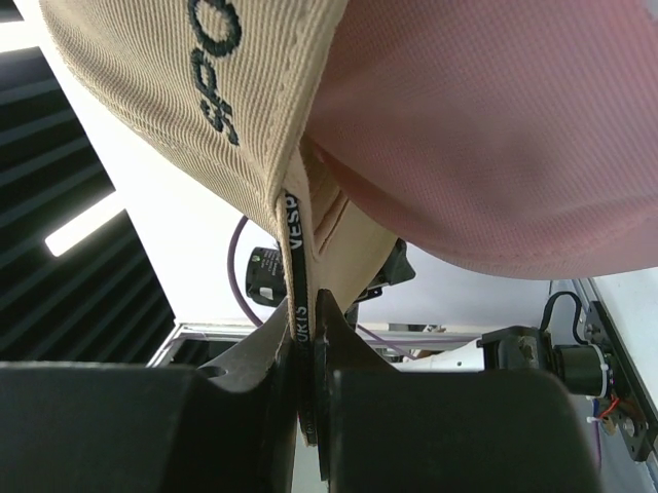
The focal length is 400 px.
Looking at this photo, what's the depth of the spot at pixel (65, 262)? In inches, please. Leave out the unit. 82
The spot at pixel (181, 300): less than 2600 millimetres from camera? Yes.
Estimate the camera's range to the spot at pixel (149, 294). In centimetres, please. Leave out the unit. 269
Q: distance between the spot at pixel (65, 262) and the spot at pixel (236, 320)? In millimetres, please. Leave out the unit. 1505
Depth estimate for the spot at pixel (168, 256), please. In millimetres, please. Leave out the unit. 1019
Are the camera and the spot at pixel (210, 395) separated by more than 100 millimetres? No.
